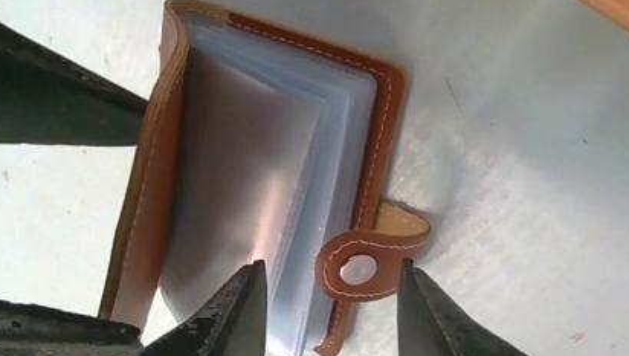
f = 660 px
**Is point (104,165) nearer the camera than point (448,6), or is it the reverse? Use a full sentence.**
Measured from the camera, the closer of point (104,165) and point (448,6) is point (448,6).

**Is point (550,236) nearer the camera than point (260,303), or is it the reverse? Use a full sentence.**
Measured from the camera, the closer of point (550,236) and point (260,303) is point (260,303).

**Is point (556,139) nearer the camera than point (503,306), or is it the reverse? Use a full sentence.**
Measured from the camera, the closer of point (556,139) and point (503,306) is point (556,139).

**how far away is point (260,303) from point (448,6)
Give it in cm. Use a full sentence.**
The segment joining point (448,6) and point (260,303) has a length of 9.3 centimeters.

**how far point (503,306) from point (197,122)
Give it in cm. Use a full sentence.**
Measured in 3D, the distance from point (503,306) to point (197,122) is 10.2 centimeters.

